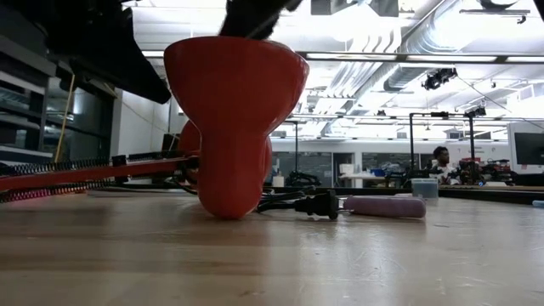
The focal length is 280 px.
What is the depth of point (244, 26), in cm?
20.9
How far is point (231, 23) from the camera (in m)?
0.21
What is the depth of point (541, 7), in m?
0.36
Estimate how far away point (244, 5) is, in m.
0.20
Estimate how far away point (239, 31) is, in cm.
21.0
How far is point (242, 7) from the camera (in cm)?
20.4
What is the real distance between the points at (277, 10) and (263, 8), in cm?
1.3
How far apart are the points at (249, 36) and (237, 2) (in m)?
0.10
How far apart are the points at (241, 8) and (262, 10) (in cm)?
1.5
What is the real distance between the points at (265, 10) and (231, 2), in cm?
2.5
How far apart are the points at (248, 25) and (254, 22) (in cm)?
0.5
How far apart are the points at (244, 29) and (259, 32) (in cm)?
9.9
